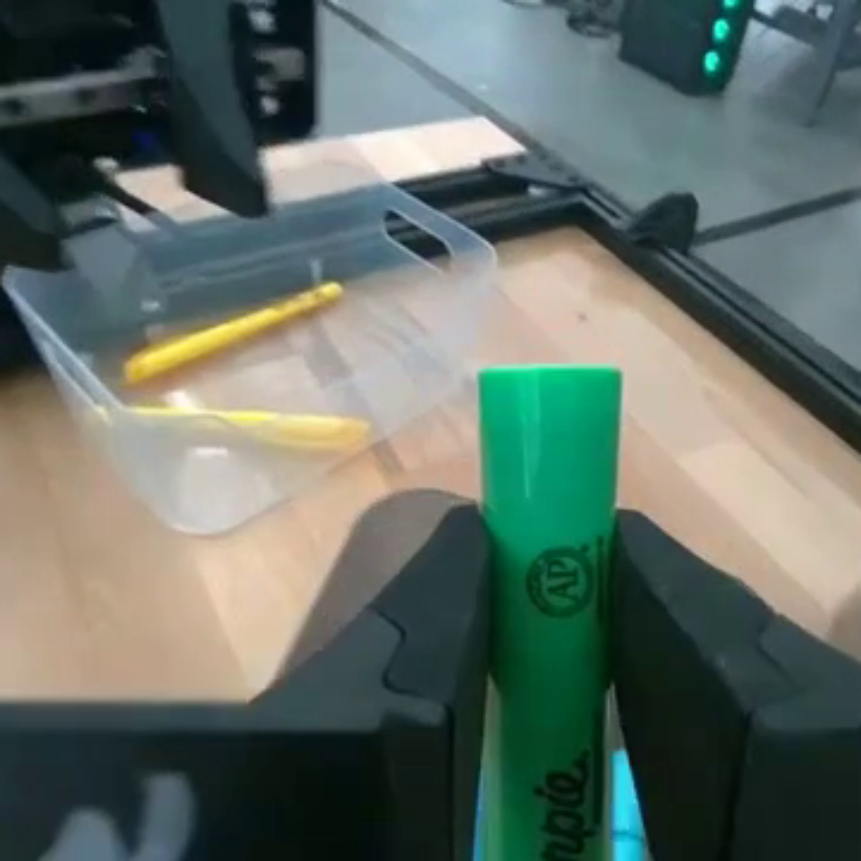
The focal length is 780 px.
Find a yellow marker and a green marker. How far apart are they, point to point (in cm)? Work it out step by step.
Yellow marker: pixel (171, 355), depth ~ 40.7 cm
Green marker: pixel (548, 405), depth ~ 9.4 cm
Gap in the image plane ~ 16.9 cm
Depth gap = 40.7 - 9.4 = 31.3 cm
Straight-line distance = sqrt(gap in the image plane**2 + depth gap**2) = sqrt(16.9**2 + 31.3**2) = 35.6 cm
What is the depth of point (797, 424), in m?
0.442
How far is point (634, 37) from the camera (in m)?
2.917
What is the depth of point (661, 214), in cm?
53.8
